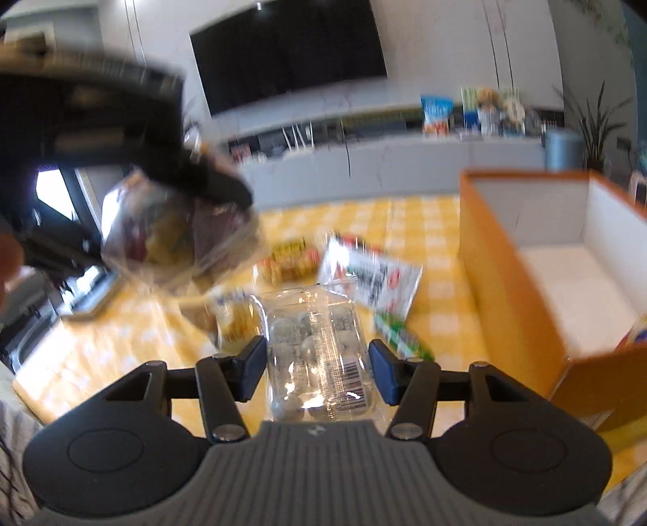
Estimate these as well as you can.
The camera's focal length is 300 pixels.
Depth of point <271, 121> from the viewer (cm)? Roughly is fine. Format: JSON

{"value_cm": 185}

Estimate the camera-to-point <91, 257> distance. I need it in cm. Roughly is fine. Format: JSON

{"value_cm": 12}

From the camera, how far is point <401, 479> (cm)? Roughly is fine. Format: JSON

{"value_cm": 5}

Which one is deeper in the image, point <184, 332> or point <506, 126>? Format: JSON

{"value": "point <506, 126>"}

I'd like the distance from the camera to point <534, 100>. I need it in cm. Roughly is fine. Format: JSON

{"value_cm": 129}

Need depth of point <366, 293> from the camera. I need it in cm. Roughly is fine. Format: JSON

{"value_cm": 33}

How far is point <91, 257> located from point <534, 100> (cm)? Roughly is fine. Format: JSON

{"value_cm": 213}

